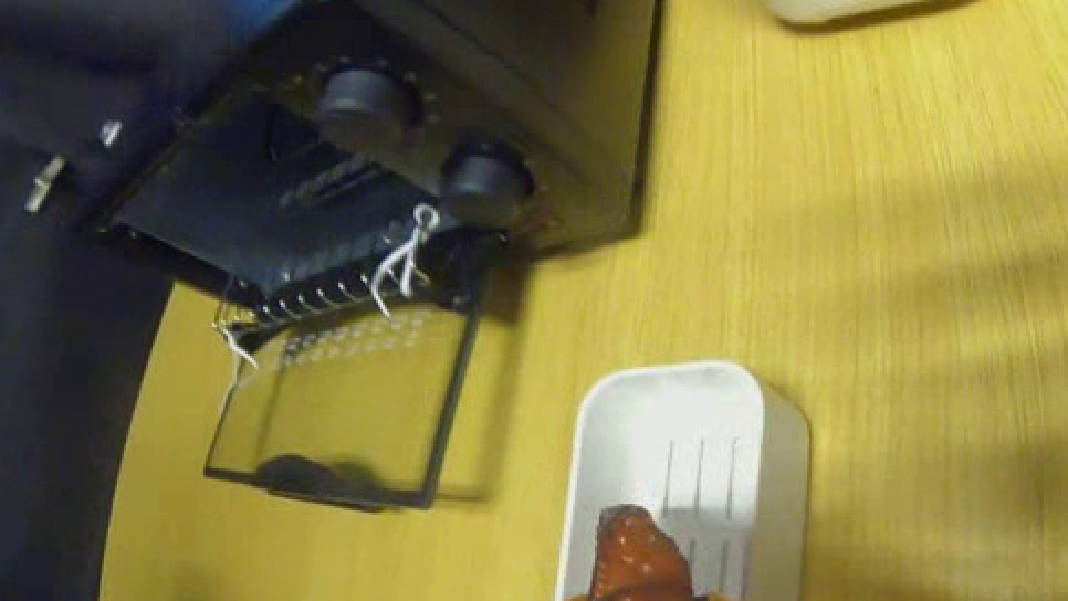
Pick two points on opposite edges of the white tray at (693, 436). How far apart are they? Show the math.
True span ≈ 8.1 cm
Edge pixels: (571, 474), (807, 500)
Span in pixels = sqrt((807 - 571)^2 + (500 - 474)^2) = 237 px
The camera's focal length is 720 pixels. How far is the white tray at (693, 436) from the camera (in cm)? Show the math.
Distance = focal length * true span / span in pixels = 720 * 8.1 / 237 = 24.6 cm
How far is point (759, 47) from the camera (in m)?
0.345
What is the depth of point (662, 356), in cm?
30.1
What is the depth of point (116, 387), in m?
0.982
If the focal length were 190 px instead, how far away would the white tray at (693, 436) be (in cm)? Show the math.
Distance = focal length * true span / span in pixels = 190 * 8.1 / 237 = 6.5 cm
